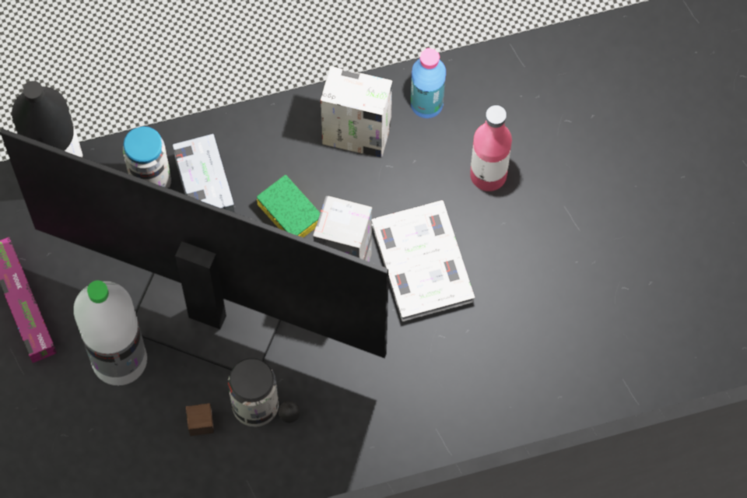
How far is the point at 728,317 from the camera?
3542mm

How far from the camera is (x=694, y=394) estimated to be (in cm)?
349.4

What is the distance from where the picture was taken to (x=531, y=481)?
3163 millimetres

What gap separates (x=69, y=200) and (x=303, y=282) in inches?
14.88

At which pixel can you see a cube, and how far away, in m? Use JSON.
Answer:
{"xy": [199, 419], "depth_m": 3.436}

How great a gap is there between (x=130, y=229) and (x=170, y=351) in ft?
0.896

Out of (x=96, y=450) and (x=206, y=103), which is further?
(x=206, y=103)

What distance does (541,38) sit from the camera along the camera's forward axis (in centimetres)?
372.5

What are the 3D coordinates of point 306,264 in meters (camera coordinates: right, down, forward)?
(-0.097, 0.022, 3.175)

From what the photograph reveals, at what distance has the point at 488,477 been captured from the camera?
307.6 centimetres

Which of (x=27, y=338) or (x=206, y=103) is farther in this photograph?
(x=206, y=103)

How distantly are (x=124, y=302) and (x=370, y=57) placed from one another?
155.5 centimetres

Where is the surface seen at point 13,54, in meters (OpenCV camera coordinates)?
(-0.767, -0.414, 4.710)

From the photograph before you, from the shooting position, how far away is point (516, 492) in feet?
10.489

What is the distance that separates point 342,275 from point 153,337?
0.481 metres

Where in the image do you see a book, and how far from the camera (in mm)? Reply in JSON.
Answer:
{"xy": [422, 261], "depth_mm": 3552}

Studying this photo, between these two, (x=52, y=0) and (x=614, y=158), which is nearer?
(x=614, y=158)

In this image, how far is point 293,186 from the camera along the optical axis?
3.588 meters

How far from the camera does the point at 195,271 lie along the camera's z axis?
3308 mm
